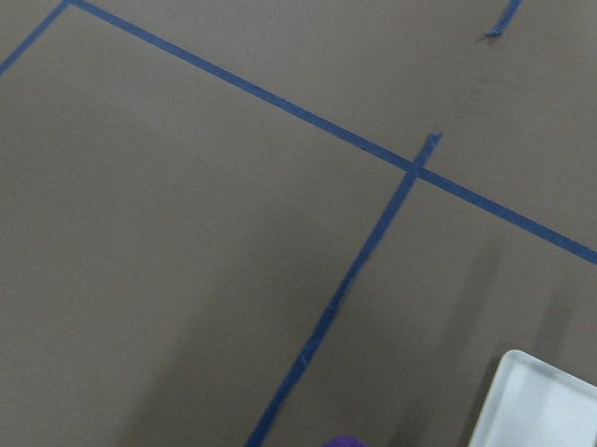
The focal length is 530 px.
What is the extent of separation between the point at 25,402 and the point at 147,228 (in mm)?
160

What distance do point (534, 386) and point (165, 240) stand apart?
0.301 m

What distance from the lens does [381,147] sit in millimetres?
456

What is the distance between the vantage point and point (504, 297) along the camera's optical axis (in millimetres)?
395

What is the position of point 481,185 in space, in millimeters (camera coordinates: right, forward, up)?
(148, 431, 31)

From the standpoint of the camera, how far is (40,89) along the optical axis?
0.526 m

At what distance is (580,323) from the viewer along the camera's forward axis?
38.1 centimetres

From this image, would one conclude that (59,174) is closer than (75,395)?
No

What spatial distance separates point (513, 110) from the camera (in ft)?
1.485

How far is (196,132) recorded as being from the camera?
1.588ft

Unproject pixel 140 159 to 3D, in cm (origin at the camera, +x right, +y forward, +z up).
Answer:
(-14.2, 48.0, 5.7)

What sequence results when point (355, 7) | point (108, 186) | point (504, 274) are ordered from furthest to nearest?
1. point (355, 7)
2. point (108, 186)
3. point (504, 274)

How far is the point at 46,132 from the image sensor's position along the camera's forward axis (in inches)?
19.90

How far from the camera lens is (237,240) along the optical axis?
440mm

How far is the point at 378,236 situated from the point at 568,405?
0.176 m

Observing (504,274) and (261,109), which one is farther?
(261,109)

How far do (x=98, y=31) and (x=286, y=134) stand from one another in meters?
0.241

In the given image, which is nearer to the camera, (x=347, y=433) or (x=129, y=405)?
(x=347, y=433)

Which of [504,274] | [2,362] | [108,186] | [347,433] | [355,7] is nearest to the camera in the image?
[347,433]

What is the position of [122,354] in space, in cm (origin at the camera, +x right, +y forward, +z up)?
(-13.6, 41.7, -10.1)

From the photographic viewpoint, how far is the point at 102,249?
1.483ft

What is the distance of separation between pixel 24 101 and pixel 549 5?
1.679 ft

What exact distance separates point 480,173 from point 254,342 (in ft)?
0.742
